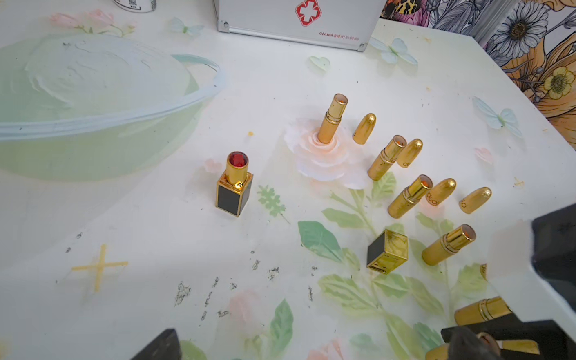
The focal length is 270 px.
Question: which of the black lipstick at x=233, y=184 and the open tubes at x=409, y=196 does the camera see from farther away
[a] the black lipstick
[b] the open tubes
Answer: [b]

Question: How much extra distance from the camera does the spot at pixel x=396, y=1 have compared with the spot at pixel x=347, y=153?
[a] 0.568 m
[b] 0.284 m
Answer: [b]

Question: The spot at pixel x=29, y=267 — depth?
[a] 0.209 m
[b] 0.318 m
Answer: [a]

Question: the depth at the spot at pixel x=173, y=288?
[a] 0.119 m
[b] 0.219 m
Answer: [b]

